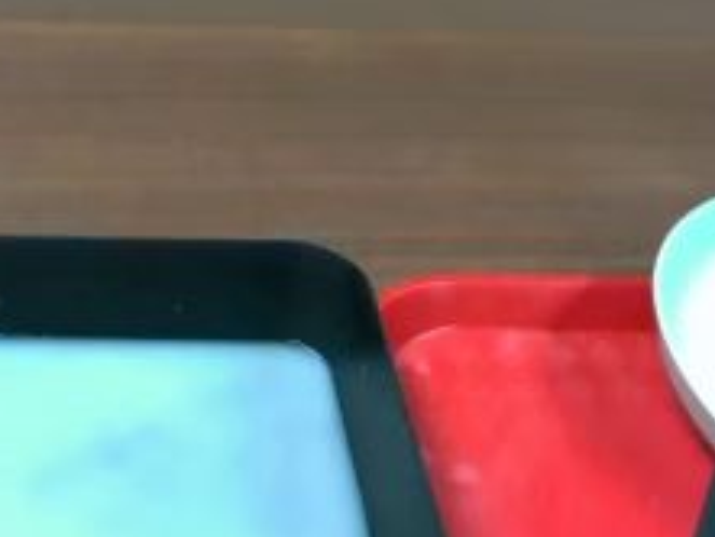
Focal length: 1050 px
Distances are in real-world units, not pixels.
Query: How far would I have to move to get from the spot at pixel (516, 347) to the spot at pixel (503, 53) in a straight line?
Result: 10.5 inches
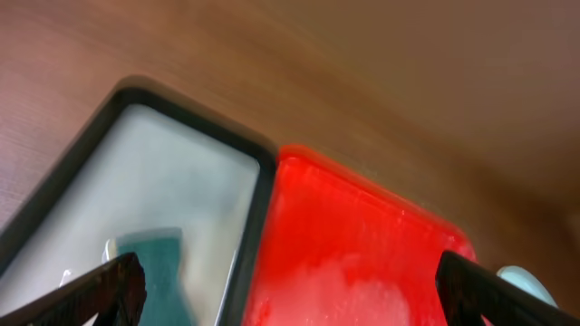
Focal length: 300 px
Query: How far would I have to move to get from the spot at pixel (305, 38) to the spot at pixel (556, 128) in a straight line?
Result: 22.4 inches
